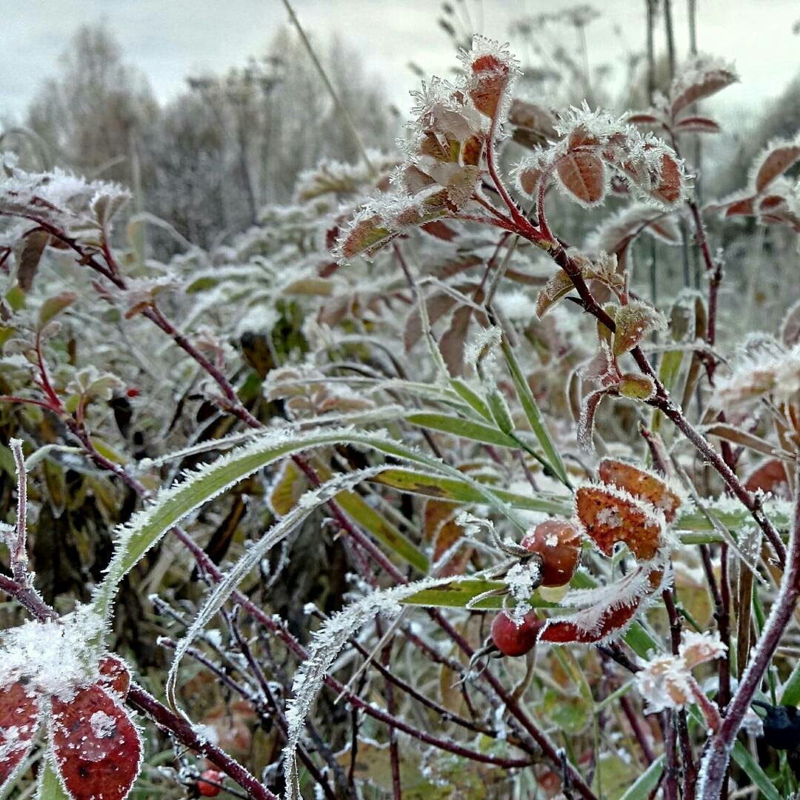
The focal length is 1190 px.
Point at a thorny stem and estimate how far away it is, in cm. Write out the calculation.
Pixel: (338, 517)
Edges: (54, 229), (587, 797)
Span in pixels = √((587 - 54)² + (797 - 229)²) = 779 px
Real span ≈ 28.8 cm
Depth = focal length · real span / span in pixels = 1190 · 28.8 / 779 = 44.0 cm
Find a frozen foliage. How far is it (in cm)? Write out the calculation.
Pixel: (258, 557)
Edges: (167, 690), (374, 467)
Span in pixels = √((374 - 167)² + (690 - 467)²) = 304 px
Real span ≈ 8.3 cm
Depth = focal length · real span / span in pixels = 1190 · 8.3 / 304 = 32.5 cm
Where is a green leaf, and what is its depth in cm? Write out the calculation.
Pixel: (464, 490)
Edges: (372, 478), (571, 510)
Span in pixels = √((571 - 372)² + (510 - 478)²) = 202 px
Real span ≈ 6.8 cm
Depth = focal length · real span / span in pixels = 1190 · 6.8 / 202 = 40.1 cm
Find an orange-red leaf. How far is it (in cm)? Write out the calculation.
Pixel: (592, 634)
Edges: (539, 640), (635, 612)
Span in pixels = √((635 - 539)² + (640 - 612)²) = 100 px
Real span ≈ 2.6 cm
Depth = focal length · real span / span in pixels = 1190 · 2.6 / 100 = 30.9 cm
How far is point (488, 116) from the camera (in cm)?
29.0
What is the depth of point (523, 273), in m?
0.527
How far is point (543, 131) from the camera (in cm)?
45.5
